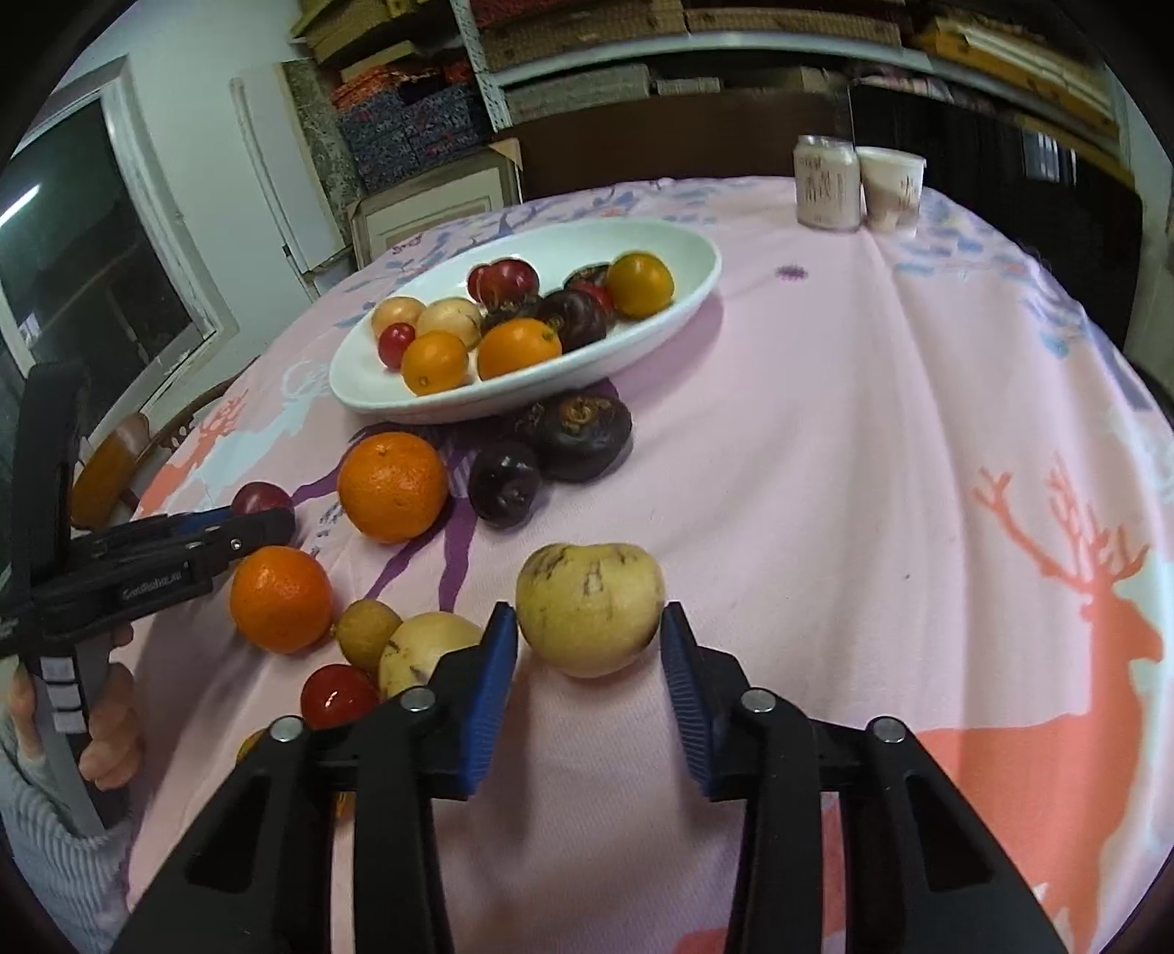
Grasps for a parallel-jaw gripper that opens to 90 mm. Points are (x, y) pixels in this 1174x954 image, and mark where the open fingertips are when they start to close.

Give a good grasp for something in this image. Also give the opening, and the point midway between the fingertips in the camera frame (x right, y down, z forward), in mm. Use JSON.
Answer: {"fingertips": [[346, 524], [472, 472]], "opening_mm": 66, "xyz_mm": [-81, -1, 186]}

